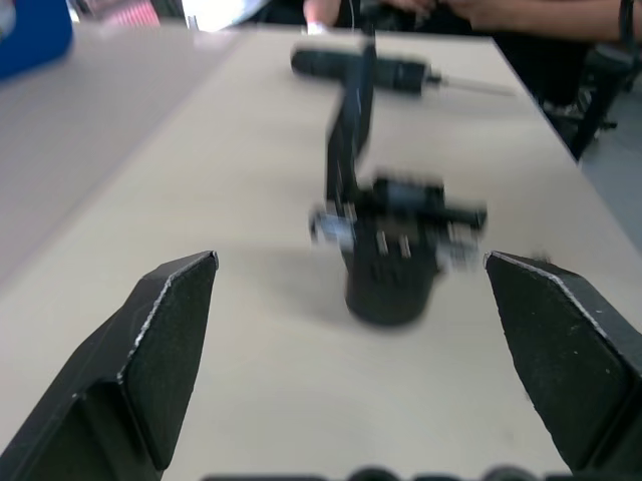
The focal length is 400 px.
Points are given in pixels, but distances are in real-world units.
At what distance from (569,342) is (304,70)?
0.443m

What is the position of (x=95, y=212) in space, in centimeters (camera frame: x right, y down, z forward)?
(-15.6, -1.9, 27.4)

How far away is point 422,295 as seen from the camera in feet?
0.620

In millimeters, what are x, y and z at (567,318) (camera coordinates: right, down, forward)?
(45, 14, 71)

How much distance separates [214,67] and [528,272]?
484 millimetres

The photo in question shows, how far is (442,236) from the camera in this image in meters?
0.165

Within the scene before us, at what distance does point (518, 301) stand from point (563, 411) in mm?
24

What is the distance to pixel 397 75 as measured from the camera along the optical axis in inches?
16.23

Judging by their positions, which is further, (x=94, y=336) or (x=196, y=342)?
(x=196, y=342)

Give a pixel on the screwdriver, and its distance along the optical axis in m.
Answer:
(392, 74), 0.414 m

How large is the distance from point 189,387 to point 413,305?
5.19 inches

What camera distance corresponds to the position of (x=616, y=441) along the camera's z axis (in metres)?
0.061

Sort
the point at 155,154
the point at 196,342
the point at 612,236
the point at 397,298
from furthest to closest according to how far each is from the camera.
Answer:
1. the point at 155,154
2. the point at 612,236
3. the point at 397,298
4. the point at 196,342

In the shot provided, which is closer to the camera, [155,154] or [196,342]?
[196,342]

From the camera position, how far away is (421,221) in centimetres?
16.4

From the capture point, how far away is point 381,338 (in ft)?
0.634

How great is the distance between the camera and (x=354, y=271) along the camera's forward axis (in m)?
0.188

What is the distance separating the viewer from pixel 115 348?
0.061m
